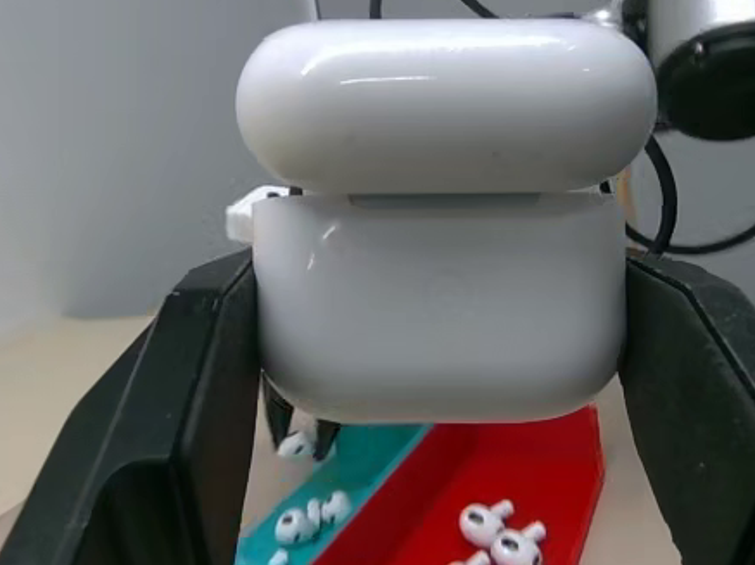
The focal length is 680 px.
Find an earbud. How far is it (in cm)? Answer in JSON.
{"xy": [515, 552], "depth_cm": 24.6}
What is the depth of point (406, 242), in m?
0.088
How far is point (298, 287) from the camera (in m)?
0.088
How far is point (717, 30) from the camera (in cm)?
26.6
